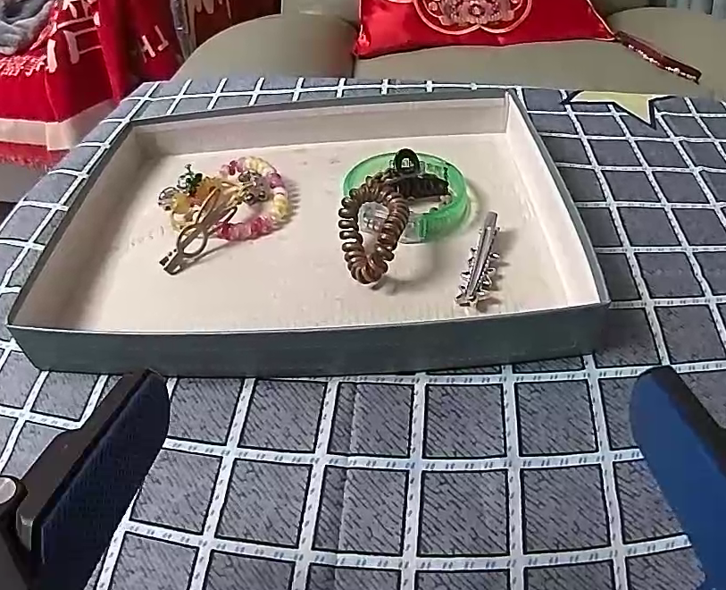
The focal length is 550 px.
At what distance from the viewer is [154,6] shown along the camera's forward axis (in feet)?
2.61

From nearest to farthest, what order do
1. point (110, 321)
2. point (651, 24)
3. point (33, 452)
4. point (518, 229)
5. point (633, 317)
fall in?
point (33, 452) < point (633, 317) < point (110, 321) < point (518, 229) < point (651, 24)

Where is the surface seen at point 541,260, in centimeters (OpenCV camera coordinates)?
(9.8, -1.8, 29.1)

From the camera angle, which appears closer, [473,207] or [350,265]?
[350,265]

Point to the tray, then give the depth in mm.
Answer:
[314,348], 234 mm

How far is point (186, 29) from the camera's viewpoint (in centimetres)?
74.8

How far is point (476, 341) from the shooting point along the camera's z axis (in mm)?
233

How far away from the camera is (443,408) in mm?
235

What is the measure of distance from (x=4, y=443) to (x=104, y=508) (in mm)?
213

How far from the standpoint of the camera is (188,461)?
225 millimetres

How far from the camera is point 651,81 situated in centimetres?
61.1

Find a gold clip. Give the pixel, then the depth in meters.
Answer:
(194, 236), 0.308 meters

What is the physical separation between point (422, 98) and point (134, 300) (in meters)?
0.24

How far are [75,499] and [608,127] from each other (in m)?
0.43

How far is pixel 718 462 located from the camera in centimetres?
6.6

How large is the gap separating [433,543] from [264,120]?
0.31 metres

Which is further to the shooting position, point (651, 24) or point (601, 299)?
point (651, 24)

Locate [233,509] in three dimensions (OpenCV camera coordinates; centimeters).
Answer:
(-5.3, 8.9, 20.9)

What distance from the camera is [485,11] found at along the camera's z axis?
29.64 inches
